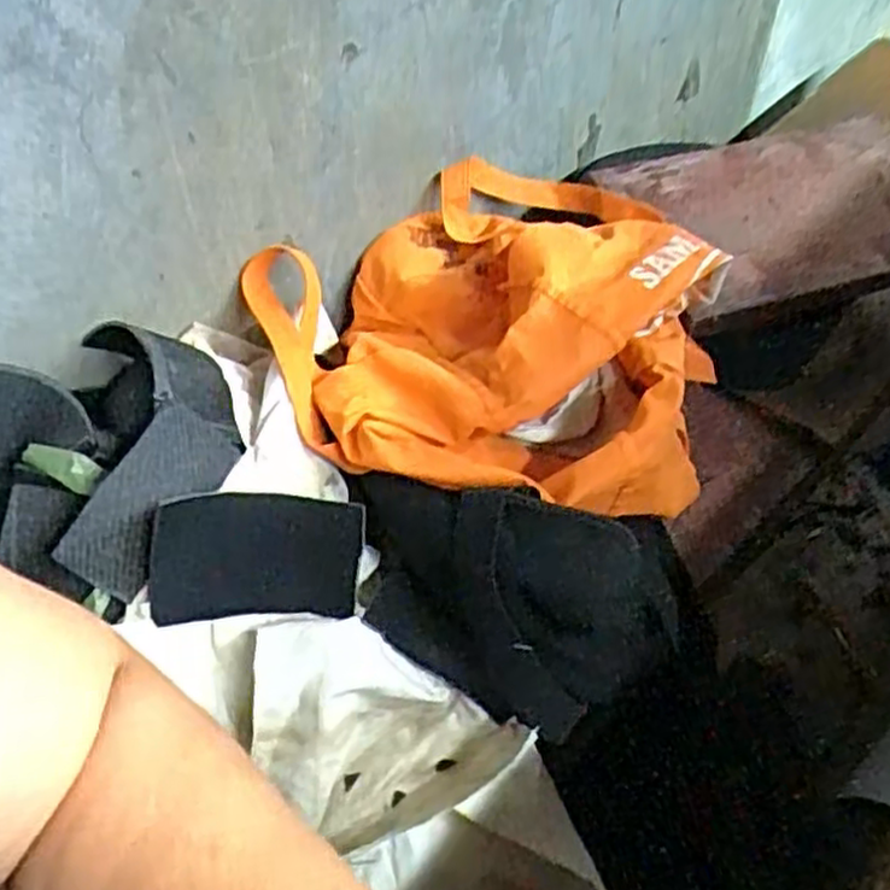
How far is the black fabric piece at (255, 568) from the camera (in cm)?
47.3
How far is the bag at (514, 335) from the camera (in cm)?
59.4
